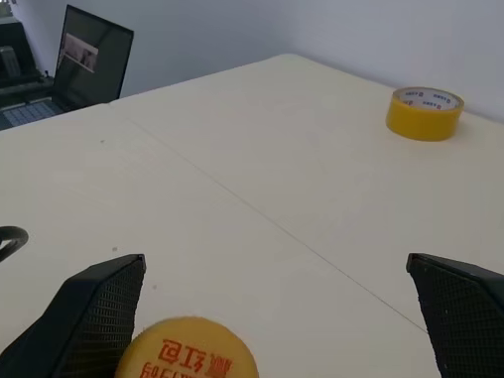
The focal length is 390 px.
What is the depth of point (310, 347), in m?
0.264
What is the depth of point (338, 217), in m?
0.370
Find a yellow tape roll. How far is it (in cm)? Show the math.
Location: (424, 114)
Opposite edges: (389, 105), (457, 122)
Apparent span = √((457 - 389)² + (122 - 105)²) = 70 px
Real span ≈ 8.2 cm
Distance = focal length · real span / apparent span = 390 · 8.2 / 70 = 45.7 cm
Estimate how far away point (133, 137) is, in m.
0.505
